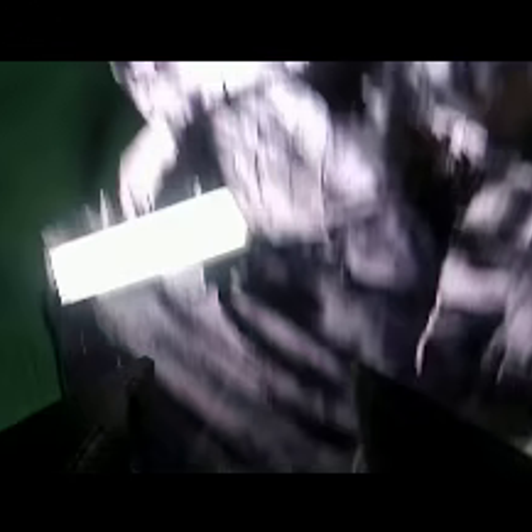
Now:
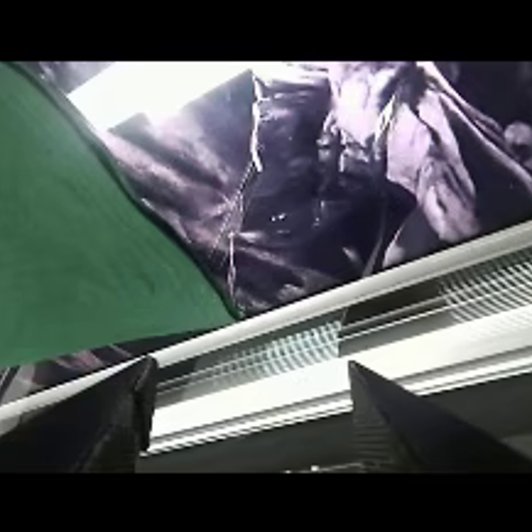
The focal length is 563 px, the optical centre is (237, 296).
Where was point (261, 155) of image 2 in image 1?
[426, 363]
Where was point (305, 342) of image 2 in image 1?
out of view
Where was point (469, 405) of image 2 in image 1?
out of view
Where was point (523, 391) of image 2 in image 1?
out of view
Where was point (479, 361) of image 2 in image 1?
out of view
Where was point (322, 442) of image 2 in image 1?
out of view
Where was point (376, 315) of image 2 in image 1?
out of view
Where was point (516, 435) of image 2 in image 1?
out of view
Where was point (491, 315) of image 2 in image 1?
out of view
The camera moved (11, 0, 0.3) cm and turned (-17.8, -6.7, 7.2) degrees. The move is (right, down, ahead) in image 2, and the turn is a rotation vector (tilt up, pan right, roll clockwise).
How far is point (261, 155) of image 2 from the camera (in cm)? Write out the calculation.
Same point in image 1: (426, 363)
Lens distortion: small
Corrected for the turn = (426, 363) rotated by (17.8, 6.7, -7.2) degrees = (503, 155)
Disparity in x = 503 - 261 = 242 px
Pixels from centre = 503 - 237 = 266 px
Depth = (focal length × move right - pixels from centre × move ahead) / disparity = (563 × 11 - 266 × 0.3) / 242 = (6193 - 79.8) / 242 = 6113.2 / 242 = 25.3 cm
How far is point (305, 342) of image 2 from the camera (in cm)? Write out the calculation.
Same point in image 1: out of view, so can't triangulate
Depth ≈ 32.1 cm
